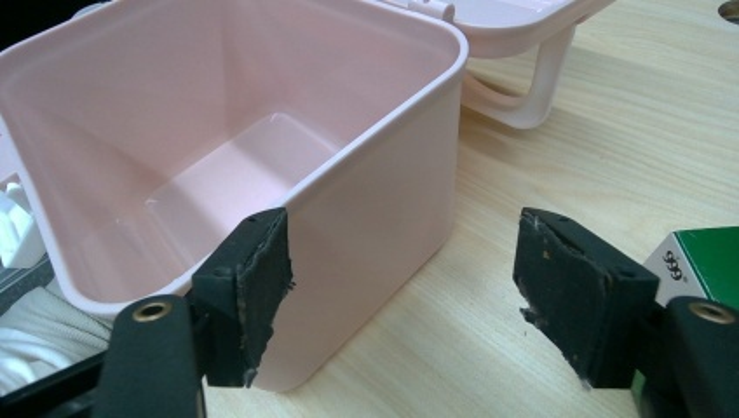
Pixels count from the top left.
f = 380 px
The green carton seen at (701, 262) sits 12.8 centimeters from the camera.
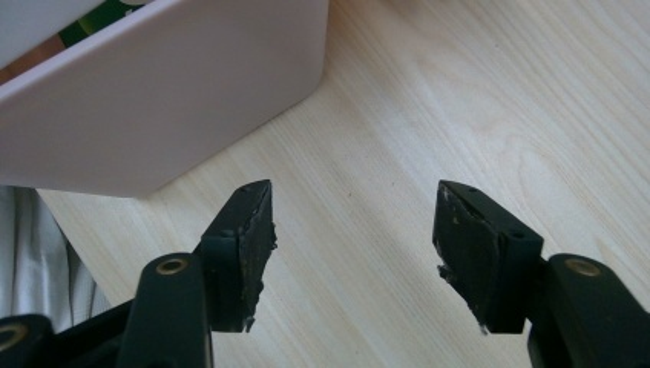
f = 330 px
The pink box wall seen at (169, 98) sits 11.9 centimeters from the camera.
